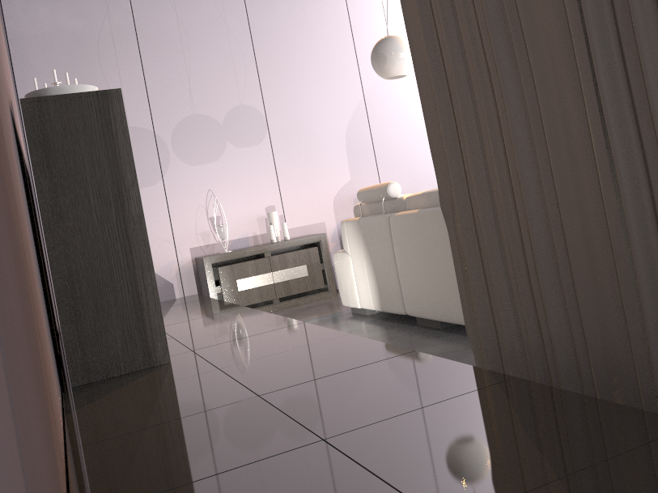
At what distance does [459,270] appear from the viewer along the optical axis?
215 cm

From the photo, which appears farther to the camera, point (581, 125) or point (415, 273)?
point (415, 273)

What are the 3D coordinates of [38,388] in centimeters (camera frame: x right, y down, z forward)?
(-46, 22, 116)

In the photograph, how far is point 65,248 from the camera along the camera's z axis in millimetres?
2684

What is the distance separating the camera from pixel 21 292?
1163 mm

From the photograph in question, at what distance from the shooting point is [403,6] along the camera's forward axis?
83.4 inches

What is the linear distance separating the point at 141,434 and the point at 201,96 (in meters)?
4.75

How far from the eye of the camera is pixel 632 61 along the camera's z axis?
1.40 metres

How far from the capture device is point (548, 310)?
1.78m

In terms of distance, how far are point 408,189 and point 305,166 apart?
1.07 meters

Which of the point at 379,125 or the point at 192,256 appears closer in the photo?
the point at 192,256

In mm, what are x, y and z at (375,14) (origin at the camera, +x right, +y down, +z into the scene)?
(457, -2264, 6835)

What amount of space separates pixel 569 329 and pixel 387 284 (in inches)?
103

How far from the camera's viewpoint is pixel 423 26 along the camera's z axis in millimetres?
2046

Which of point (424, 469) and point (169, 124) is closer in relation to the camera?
point (424, 469)

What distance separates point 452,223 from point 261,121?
451cm

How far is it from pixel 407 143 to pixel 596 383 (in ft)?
17.8

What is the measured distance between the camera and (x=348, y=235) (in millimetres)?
4795

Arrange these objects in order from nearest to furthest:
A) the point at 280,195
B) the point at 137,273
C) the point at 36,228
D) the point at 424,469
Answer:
the point at 424,469 → the point at 137,273 → the point at 36,228 → the point at 280,195

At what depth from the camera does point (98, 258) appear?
2.73 m

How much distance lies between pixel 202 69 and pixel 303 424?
5.07 meters

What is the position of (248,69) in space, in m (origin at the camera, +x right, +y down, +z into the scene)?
(-0.73, -1.59, 6.38)

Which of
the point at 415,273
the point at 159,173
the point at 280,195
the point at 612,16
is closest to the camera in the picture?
the point at 612,16
